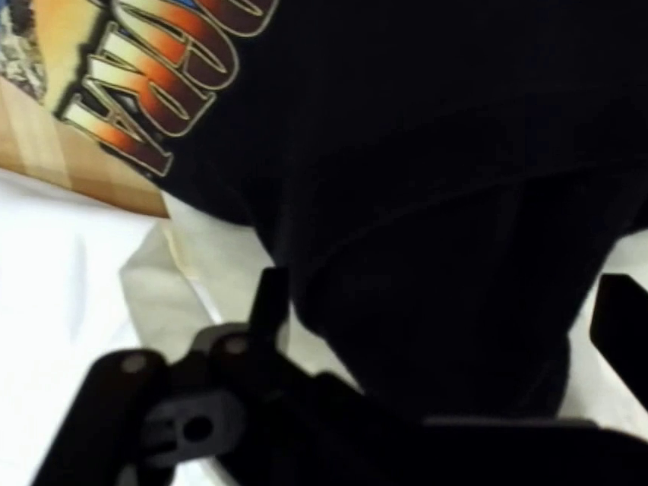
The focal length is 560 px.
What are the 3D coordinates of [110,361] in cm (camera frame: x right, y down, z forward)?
(-4.2, 2.3, 11.1)

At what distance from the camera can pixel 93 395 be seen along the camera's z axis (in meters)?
0.102

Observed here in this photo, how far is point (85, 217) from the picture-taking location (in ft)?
0.949

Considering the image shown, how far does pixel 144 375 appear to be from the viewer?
0.105 metres

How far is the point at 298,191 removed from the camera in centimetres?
17.4

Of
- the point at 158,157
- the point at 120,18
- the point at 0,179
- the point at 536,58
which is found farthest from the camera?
the point at 0,179

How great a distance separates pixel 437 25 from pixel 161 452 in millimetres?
119

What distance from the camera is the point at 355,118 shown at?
0.159 metres

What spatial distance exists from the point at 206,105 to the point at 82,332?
0.188 meters

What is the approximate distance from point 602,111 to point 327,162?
76 mm

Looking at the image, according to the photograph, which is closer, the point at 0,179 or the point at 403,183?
the point at 403,183

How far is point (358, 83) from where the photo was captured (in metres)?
0.156

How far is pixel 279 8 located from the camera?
0.523ft

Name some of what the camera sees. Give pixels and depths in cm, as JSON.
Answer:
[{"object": "crumpled black shirt", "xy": [465, 148], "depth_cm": 14.9}, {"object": "white cloth", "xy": [8, 285], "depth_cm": 31.1}]

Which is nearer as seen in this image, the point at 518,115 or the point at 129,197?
the point at 518,115

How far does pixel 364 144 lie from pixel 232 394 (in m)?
0.083

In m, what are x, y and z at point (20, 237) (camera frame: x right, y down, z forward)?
(-0.159, -0.003, 0.299)

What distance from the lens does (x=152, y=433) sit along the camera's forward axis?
92 mm
